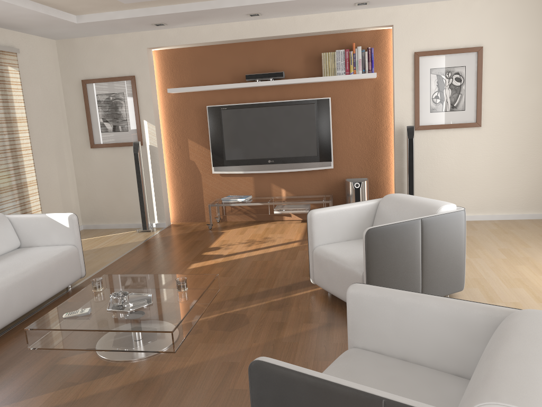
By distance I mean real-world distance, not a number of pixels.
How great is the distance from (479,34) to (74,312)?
495 centimetres

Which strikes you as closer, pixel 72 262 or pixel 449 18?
pixel 72 262

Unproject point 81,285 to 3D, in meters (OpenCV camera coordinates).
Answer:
(-1.71, 0.74, 4.24)

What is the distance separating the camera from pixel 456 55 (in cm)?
530

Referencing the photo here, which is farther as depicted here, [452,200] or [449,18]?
[452,200]

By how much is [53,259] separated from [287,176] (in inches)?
125

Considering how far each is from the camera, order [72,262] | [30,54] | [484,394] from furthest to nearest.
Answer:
[30,54], [72,262], [484,394]

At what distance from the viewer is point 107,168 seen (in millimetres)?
6286

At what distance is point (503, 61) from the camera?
524cm

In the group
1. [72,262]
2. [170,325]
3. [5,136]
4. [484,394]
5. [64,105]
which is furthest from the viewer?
[64,105]

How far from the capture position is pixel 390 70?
569cm

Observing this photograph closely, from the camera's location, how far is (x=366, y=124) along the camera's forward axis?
5.86 metres

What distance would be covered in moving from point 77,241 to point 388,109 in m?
3.86

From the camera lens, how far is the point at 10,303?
334 cm

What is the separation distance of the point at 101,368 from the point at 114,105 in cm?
412

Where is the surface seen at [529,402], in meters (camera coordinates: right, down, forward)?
(0.62, 0.48, 1.13)

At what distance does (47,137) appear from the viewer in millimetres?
5842

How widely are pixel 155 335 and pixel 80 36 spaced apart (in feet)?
15.1

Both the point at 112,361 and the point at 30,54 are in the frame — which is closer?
the point at 112,361

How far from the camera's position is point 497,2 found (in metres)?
5.13

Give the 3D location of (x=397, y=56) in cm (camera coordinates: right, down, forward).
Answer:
(145, -169, 541)

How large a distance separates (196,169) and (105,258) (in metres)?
1.85

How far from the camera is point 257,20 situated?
5591mm
